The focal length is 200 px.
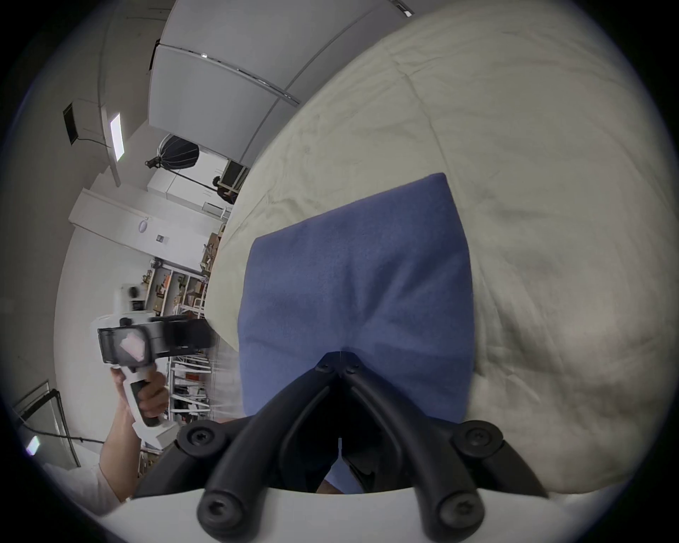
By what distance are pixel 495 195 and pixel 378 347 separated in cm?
10.6

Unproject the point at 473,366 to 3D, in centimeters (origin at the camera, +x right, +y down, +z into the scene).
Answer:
(6.1, 4.3, 7.2)

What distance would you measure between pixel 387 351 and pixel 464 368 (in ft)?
0.13

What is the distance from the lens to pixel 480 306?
78 mm

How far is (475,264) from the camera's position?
0.09 m

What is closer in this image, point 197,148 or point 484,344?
point 484,344

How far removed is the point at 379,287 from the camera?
4.33 inches

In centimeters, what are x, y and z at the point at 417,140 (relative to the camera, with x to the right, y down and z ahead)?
(6.5, -10.9, 13.5)

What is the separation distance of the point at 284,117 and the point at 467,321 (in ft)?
5.79

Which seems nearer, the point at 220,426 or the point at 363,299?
the point at 220,426

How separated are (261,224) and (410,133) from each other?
13.71 inches

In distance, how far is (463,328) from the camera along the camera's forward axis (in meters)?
0.08

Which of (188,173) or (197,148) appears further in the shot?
(188,173)

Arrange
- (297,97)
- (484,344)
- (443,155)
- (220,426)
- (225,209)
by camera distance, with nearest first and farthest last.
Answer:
(220,426), (484,344), (443,155), (297,97), (225,209)

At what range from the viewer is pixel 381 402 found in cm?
6.4

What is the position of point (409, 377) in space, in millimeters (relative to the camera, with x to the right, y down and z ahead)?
(35, 52, 87)

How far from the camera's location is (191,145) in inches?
90.29

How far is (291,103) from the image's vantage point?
1.12 meters

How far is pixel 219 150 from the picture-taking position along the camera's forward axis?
1571 millimetres

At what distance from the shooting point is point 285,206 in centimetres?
31.5

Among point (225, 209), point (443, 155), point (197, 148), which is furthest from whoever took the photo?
point (225, 209)

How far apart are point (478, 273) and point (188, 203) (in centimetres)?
666.2

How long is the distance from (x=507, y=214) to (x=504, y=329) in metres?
0.06
